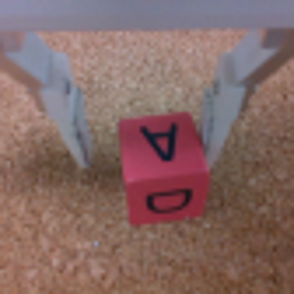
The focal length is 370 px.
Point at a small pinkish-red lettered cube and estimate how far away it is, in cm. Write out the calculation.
Pixel: (166, 169)
Edges: (123, 173), (203, 163)
Size in pixels = √((203 - 123)² + (173 - 163)²) = 81 px
Actual size ≈ 3.6 cm
Distance from the camera = focal length × actual size / size in pixels = 370 × 3.6 / 81 = 16.4 cm
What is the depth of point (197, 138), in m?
0.176
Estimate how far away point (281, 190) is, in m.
0.189
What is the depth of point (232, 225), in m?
0.178
